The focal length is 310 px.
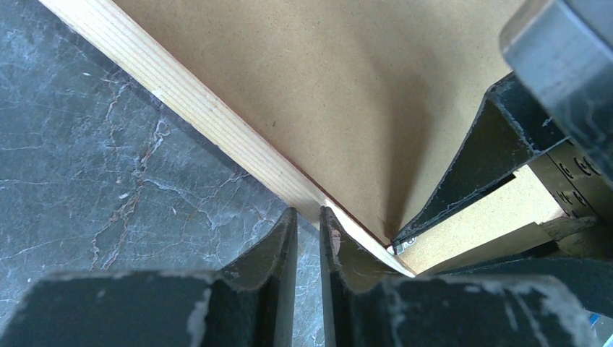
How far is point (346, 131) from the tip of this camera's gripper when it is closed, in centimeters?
4.5

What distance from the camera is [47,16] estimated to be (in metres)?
0.111

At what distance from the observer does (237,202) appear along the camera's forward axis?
6.12 inches

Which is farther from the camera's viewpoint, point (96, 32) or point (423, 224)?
point (423, 224)

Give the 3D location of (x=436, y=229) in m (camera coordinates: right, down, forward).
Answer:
(0.079, 0.035, 0.197)

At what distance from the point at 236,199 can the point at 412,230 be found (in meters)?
0.089

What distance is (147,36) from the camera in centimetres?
11.0

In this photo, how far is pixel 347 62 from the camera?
0.489 ft

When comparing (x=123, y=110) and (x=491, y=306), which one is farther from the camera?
(x=123, y=110)

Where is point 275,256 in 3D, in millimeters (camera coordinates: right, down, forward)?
(-10, 23, 87)

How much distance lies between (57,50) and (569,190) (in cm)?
19.9

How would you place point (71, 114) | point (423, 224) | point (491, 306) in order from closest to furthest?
1. point (491, 306)
2. point (71, 114)
3. point (423, 224)

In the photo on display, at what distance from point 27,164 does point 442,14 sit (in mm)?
202

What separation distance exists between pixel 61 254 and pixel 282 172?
0.333 ft

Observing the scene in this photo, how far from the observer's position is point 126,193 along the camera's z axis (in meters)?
0.136

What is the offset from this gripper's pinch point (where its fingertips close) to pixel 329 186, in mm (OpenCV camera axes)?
(12, -12, 12)

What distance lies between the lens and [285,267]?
3.21 inches

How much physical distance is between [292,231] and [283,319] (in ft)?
0.168

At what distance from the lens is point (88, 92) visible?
0.399 ft

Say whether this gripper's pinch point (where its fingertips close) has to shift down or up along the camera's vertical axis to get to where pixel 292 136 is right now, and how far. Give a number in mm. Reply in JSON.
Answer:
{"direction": "up", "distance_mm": 36}

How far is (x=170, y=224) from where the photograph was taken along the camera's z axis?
0.146 metres

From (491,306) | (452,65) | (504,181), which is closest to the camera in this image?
(491,306)

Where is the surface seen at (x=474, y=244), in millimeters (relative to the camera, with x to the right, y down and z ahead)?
(112, 48, 214)

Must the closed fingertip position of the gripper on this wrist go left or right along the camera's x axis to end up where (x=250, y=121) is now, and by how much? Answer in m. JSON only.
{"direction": "left", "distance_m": 0.025}

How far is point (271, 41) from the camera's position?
0.441 ft

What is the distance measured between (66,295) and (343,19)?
0.145 meters

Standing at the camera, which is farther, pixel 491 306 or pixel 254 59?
pixel 254 59
